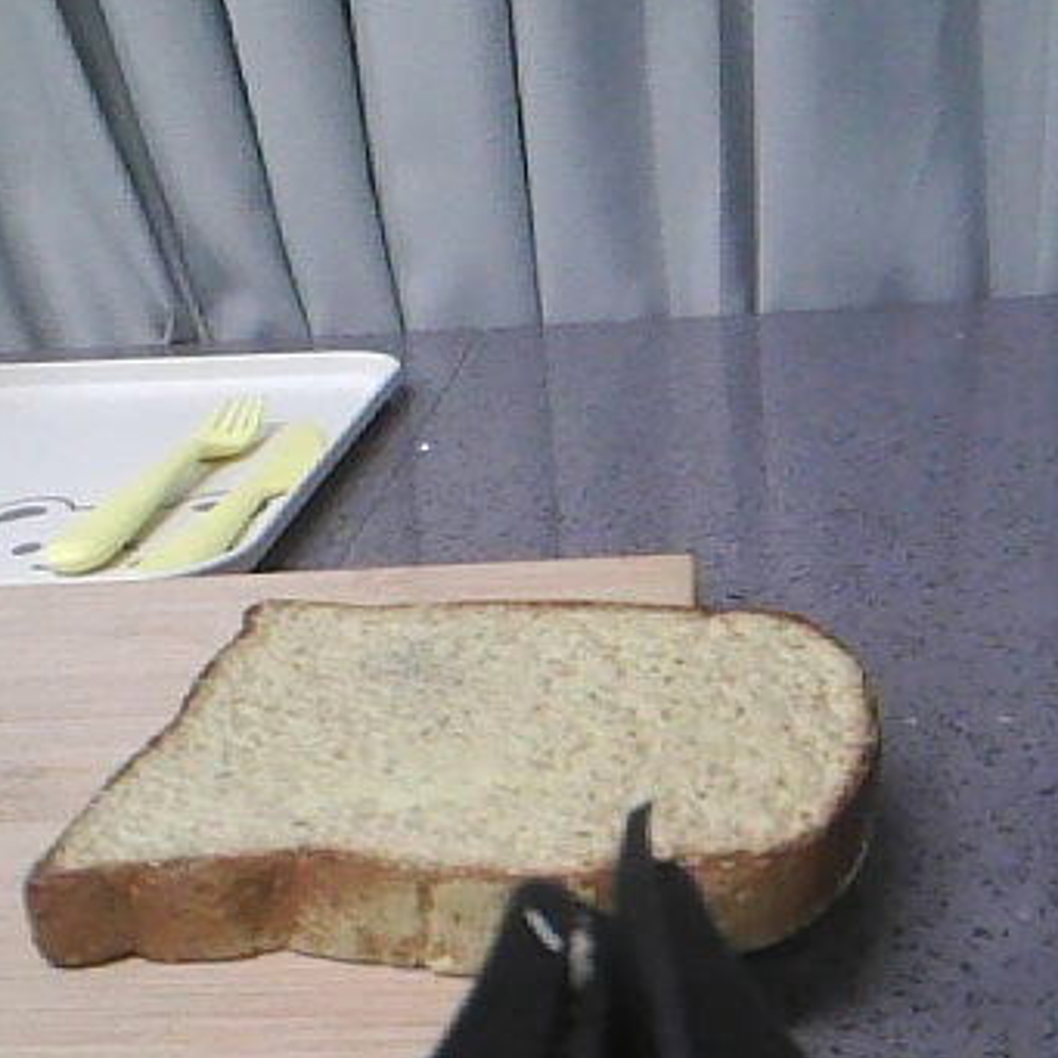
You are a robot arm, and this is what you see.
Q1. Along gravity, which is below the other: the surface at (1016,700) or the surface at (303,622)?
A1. The surface at (1016,700)

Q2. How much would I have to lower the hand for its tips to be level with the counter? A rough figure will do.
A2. 10 centimeters

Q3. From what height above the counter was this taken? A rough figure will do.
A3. 17 centimeters

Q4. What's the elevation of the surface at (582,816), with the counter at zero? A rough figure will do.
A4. 3 centimeters

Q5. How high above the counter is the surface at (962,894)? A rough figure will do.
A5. 0 centimeters

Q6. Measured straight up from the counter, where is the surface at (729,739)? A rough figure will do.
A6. 3 centimeters

